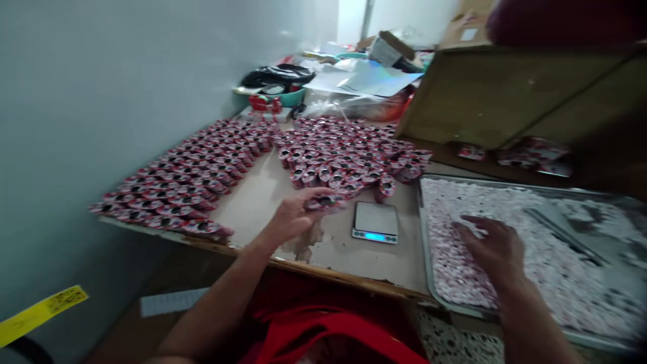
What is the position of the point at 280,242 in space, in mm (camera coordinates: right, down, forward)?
(-58, 123, 241)

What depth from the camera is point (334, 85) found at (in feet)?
2.551

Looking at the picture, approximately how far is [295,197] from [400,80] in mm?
1011

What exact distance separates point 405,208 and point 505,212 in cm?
24.7

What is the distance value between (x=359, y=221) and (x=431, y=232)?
17.0 cm

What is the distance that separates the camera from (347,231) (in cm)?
39.4

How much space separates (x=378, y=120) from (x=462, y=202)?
59.3cm

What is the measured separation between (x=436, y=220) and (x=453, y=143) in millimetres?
454

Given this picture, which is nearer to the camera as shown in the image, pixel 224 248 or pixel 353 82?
pixel 224 248

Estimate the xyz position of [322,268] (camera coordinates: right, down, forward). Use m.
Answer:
(0.008, 0.252, 0.345)

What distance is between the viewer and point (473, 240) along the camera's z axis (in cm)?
29.8

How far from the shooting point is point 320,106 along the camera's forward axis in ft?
2.300

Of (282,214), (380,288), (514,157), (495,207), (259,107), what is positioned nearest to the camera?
(282,214)

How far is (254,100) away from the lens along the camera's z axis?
714 millimetres

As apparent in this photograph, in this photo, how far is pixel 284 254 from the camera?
365mm

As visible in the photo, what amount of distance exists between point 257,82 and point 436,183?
0.972 meters

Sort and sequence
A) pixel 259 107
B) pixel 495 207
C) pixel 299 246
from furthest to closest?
pixel 259 107 > pixel 495 207 > pixel 299 246

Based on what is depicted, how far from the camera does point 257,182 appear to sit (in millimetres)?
518

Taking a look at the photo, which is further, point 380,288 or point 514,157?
point 514,157

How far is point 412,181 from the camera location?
1.549 ft

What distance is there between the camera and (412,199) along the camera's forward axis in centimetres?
47.0

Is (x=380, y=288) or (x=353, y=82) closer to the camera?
(x=380, y=288)

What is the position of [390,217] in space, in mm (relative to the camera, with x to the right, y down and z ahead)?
(187, 123, 408)
